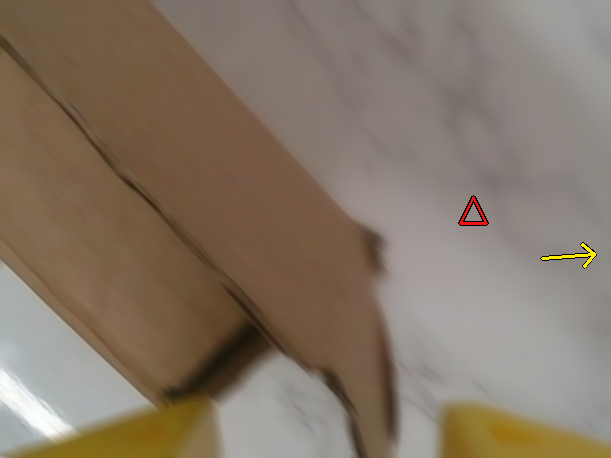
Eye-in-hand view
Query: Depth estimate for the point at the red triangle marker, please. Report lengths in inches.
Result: Looking through the camera, the point at the red triangle marker is about 11.2 inches away.
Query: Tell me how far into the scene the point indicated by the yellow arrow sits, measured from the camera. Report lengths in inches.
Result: The estimated depth of the point indicated by the yellow arrow from the camera is 11.5 inches.
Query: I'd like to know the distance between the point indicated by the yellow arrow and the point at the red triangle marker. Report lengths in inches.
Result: distance from the point indicated by the yellow arrow to the point at the red triangle marker is roughly 2.5 inches
